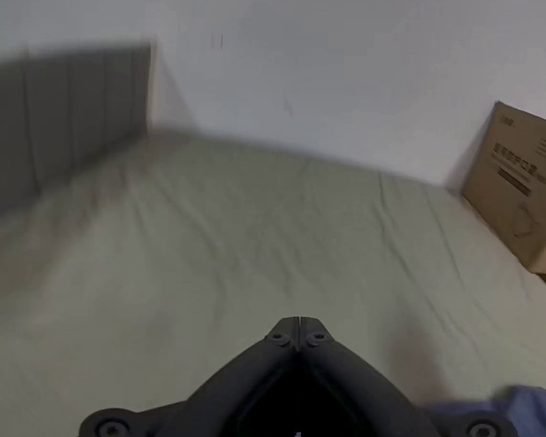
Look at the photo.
Seen from the camera, the spot at <509, 51> lies at a depth of 0.717 meters.
In the real scene, the spot at <509, 51> and the spot at <478, 209> are separated by 0.756 meters, point to point.
Seen from the camera, the spot at <344, 333> lies at a depth of 0.370 meters.
